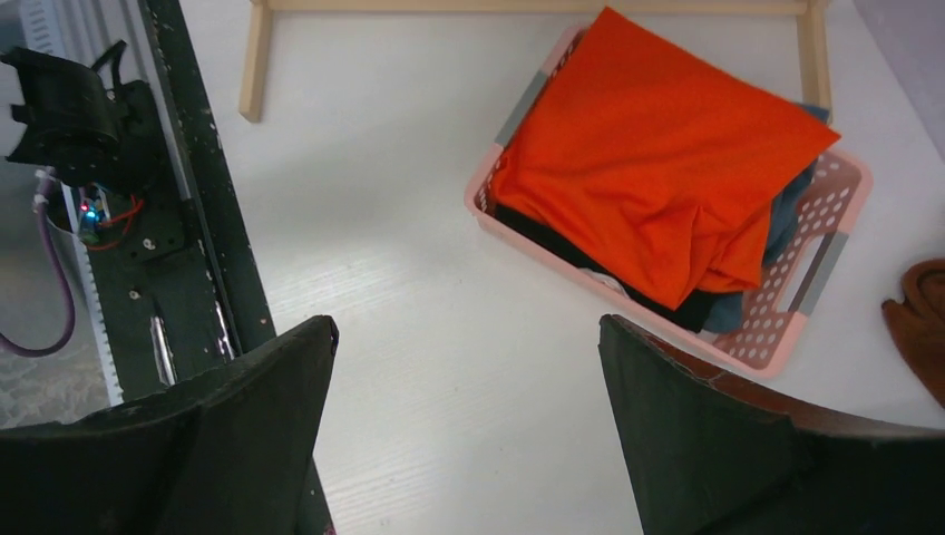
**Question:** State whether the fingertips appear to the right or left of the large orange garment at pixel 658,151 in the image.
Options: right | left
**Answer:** left

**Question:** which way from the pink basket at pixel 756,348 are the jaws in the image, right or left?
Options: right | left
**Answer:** left

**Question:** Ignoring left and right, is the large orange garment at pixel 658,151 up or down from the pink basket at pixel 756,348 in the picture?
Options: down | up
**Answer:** up

